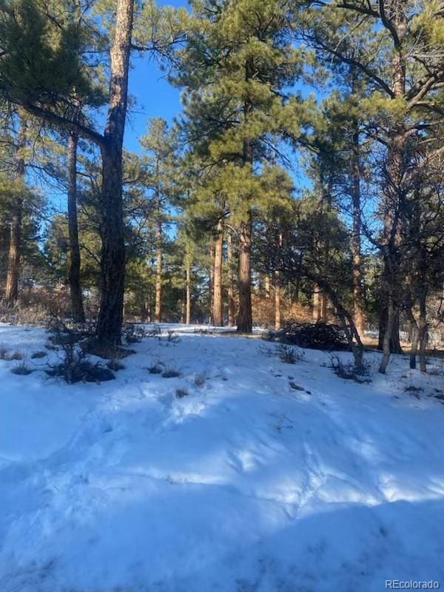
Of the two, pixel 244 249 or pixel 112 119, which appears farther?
pixel 244 249

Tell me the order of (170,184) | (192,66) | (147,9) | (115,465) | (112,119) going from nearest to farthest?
(115,465), (112,119), (147,9), (192,66), (170,184)

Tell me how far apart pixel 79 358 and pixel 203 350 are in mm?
2790

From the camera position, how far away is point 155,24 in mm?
8906

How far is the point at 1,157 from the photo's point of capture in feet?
45.7

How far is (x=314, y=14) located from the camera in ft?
32.7

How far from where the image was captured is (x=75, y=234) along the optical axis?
1169cm

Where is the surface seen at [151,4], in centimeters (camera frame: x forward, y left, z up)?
(908, 160, 659)

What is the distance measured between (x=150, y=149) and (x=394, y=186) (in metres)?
21.5

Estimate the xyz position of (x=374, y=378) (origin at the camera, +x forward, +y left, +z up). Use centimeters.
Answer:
(631, -239, -130)

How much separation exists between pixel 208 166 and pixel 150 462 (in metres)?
11.0

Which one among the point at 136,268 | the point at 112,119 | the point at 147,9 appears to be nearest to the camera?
the point at 112,119

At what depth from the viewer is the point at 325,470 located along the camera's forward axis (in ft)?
11.2

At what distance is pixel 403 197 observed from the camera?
19.6ft

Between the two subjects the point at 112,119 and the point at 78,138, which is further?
the point at 78,138

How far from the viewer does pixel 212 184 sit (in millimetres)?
11836

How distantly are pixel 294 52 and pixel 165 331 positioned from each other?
28.1 feet

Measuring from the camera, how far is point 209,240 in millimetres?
13977

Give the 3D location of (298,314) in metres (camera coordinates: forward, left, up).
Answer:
(24.23, -4.62, -1.14)

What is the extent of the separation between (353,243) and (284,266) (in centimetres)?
175

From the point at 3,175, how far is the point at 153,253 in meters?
9.17

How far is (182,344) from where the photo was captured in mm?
7902
